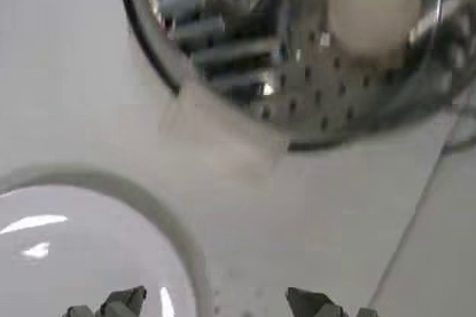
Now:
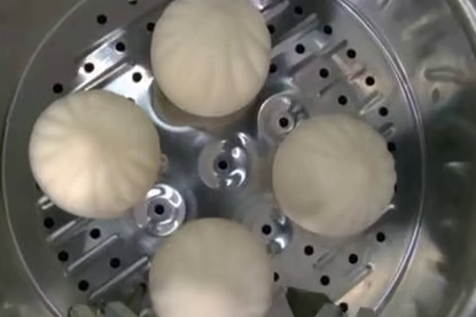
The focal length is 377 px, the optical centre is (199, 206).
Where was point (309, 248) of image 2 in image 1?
[337, 61]
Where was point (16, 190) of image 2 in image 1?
out of view
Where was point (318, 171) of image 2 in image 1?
out of view
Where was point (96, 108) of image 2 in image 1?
out of view
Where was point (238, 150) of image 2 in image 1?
out of view
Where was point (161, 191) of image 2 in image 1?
out of view
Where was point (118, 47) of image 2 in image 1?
out of view
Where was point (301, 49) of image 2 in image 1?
out of view
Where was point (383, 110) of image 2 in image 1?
out of view
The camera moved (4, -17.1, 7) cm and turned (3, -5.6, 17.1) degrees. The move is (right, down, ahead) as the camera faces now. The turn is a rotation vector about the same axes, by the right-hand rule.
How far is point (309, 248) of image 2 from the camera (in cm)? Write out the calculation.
Same point in image 1: (337, 61)
Lens distortion: small
Corrected for the turn = (337, 61) rotated by (-3, 5.6, -17.1) degrees = (329, 39)
Parallax in y = 39 - 248 = -209 px
Pixels from centre = 39 - 206 = -167 px
Depth = (focal length · move down - pixels from centre · move ahead) / parallax = (377 · (-17.1) - (-167) · 7) / (-209) = (-6446.7 - (-1169)) / (-209) = -5277.7 / (-209) = 25.3 cm
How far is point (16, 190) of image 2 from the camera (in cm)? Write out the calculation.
Same point in image 1: out of view, so can't triangulate
Depth by eye ≈ 23.8 cm
